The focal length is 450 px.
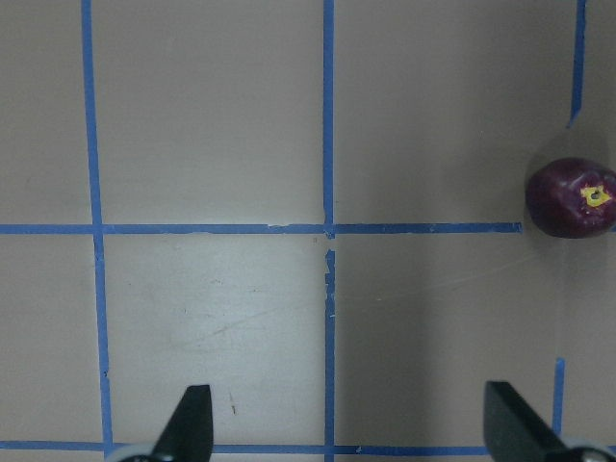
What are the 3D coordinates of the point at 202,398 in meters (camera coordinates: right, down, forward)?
(-0.033, 0.050, 0.136)

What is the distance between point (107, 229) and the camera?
457 mm

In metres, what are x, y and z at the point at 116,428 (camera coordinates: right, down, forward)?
(-0.209, 0.211, 0.481)

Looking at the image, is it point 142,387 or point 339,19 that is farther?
point 142,387

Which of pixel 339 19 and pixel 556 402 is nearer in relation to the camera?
pixel 339 19

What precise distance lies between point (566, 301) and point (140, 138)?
0.463 meters

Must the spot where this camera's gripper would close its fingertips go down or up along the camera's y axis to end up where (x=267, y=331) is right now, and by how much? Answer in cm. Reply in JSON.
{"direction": "down", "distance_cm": 4.6}

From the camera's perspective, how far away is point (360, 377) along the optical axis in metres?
0.469

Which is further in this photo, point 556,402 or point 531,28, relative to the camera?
point 556,402

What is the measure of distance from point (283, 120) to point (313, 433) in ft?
1.079

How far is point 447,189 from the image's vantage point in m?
0.446

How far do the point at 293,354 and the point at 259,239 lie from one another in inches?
4.98

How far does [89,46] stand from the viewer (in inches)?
17.24

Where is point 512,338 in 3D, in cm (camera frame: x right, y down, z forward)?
(20.9, 10.9, 46.1)

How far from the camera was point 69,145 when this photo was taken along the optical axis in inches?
17.67

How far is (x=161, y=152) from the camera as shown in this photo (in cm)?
44.8

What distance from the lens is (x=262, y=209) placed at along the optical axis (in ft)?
1.483

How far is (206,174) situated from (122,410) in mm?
269

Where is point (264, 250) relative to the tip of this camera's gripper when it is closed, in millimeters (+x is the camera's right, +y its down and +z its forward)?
(-60, -39, 296)

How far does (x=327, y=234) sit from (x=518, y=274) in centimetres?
19.8

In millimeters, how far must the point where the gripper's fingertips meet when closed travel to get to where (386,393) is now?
337

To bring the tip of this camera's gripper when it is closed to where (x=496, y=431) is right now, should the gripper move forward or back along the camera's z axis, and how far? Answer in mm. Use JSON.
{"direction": "back", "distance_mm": 25}

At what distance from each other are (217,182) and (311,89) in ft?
0.430

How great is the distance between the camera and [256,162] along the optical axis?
0.447 metres

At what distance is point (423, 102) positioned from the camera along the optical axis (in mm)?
438
